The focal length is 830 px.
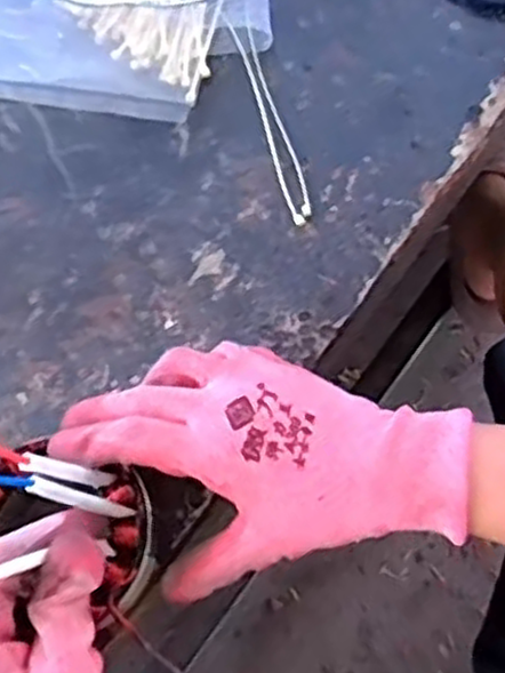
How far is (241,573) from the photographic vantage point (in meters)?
0.37

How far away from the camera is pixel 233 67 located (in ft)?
1.56

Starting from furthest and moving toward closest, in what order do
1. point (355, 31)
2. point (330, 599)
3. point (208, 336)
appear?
point (330, 599)
point (355, 31)
point (208, 336)

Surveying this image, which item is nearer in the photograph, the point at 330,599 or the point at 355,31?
the point at 355,31

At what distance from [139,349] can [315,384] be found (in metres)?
0.11

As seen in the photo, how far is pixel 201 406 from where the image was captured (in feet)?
1.19

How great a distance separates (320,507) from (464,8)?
30.5 centimetres

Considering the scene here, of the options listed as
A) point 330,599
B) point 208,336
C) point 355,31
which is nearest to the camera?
point 208,336

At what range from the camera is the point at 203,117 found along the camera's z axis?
1.541 feet

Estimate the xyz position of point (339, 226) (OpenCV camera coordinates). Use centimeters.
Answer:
(4.7, -5.9, 43.7)

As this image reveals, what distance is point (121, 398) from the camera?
1.254 feet

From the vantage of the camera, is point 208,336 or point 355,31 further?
point 355,31

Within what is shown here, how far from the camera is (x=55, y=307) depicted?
44.7 centimetres

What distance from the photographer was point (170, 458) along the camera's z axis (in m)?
0.35

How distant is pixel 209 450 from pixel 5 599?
0.10m

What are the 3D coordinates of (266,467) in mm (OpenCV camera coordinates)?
(7, 53, 344)

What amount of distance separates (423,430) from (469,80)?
216 mm

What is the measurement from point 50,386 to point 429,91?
259mm

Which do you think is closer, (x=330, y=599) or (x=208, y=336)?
(x=208, y=336)

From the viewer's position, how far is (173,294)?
1.442ft

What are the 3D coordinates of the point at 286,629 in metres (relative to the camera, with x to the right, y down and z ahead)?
(0.039, 0.317, 0.922)

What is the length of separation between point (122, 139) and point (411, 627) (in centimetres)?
65.1

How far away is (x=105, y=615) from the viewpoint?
14.44 inches
